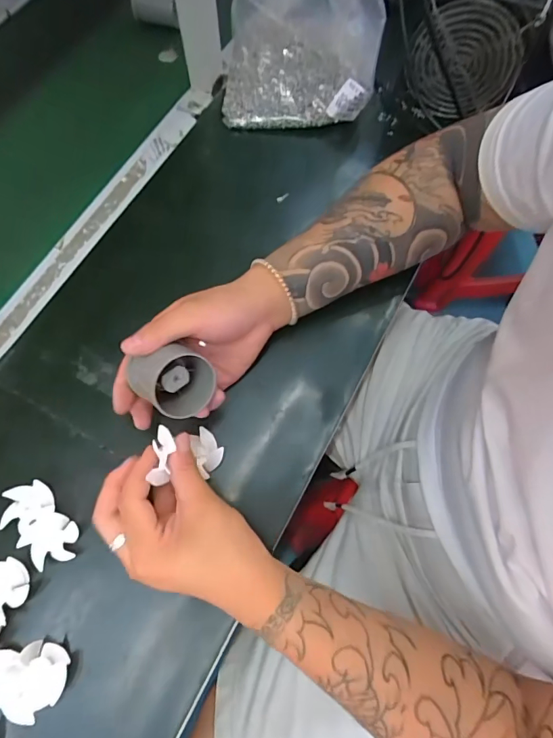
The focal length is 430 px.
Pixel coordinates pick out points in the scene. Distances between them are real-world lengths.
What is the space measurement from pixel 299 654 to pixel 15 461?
28.0 cm

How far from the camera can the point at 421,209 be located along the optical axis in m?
0.382

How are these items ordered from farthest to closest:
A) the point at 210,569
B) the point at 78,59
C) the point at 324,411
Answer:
the point at 78,59, the point at 324,411, the point at 210,569

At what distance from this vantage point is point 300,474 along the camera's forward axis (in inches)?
15.08

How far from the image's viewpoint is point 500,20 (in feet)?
1.347

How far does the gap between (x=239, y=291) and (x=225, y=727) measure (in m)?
0.444

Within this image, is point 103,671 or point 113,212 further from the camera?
point 113,212

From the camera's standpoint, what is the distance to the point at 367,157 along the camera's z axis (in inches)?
20.08

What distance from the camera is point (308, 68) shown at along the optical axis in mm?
502

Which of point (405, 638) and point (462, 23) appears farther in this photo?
point (462, 23)

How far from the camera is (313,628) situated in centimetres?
29.7

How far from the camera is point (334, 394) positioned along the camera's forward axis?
15.78 inches

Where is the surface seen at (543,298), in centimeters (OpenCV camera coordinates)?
(18.3, -4.8, 30.2)

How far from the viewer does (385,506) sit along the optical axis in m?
0.491

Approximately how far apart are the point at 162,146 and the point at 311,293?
0.885 feet

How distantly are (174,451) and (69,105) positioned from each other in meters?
0.547

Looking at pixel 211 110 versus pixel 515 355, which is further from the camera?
pixel 211 110

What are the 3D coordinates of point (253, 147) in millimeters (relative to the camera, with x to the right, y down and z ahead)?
(-28, -259, 500)

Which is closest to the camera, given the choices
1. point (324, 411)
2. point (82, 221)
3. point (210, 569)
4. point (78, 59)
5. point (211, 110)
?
point (210, 569)

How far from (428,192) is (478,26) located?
194 mm

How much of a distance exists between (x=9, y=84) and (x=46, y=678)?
2.210 feet

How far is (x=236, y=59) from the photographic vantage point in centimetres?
51.6

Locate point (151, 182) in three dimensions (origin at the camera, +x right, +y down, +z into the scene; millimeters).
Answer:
(-139, -206, 469)
